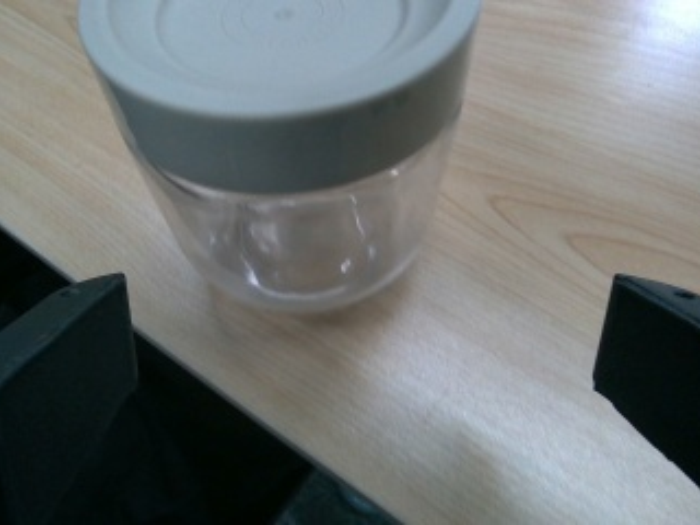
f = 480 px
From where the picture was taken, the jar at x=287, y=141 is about 76 millimetres away.
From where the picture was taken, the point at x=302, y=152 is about 79 millimetres away.
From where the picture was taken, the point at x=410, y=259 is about 161 millimetres away.
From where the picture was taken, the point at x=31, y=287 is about 225 millimetres away.
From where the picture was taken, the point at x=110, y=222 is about 168 millimetres away.
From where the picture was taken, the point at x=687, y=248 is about 164 millimetres away.
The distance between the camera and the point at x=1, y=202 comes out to 172 millimetres.
